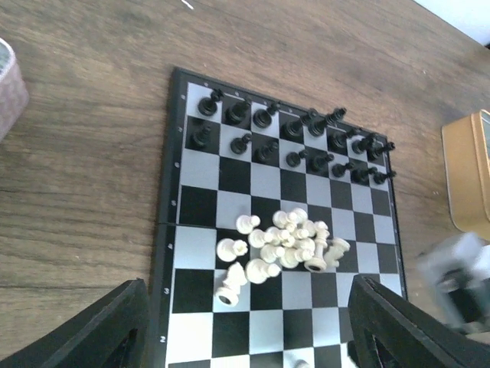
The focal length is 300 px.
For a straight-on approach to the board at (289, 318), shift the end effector 3.5 cm right and 13.8 cm down.
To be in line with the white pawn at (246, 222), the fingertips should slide 0.2 cm left.
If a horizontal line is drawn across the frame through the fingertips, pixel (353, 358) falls below it.
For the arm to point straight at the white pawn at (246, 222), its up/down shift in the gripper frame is 6.0 cm down.
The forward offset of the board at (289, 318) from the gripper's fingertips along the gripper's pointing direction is 11.3 cm.
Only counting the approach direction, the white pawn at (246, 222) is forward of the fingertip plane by 14.2 cm.
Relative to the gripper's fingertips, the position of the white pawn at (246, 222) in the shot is higher.
